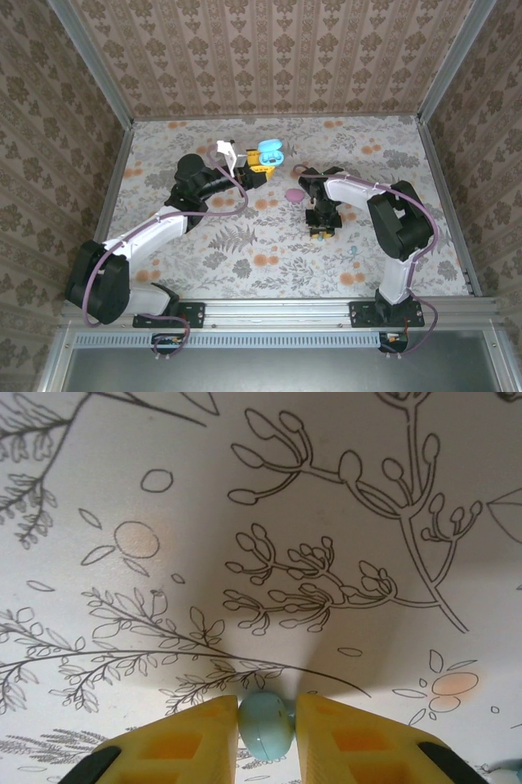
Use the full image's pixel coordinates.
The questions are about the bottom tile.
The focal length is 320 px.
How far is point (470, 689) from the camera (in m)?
0.094
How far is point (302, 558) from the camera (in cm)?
6.7
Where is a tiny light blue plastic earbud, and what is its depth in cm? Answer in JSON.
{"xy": [266, 723], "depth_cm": 8.9}
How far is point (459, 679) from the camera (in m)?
0.091
